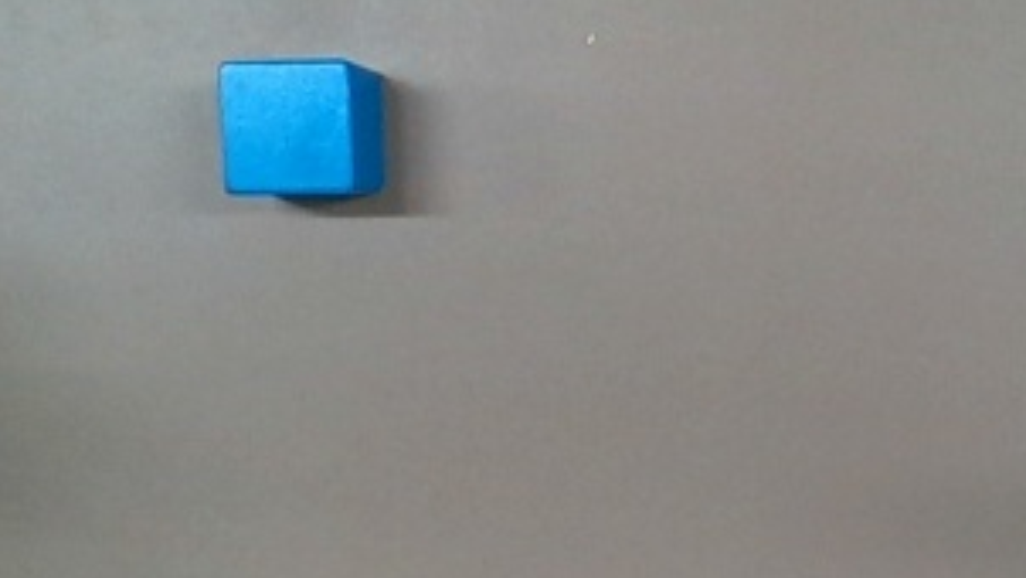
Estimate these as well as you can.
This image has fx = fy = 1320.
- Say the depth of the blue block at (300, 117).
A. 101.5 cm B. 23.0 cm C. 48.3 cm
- C. 48.3 cm
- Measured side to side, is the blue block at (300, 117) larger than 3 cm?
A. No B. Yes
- B. Yes
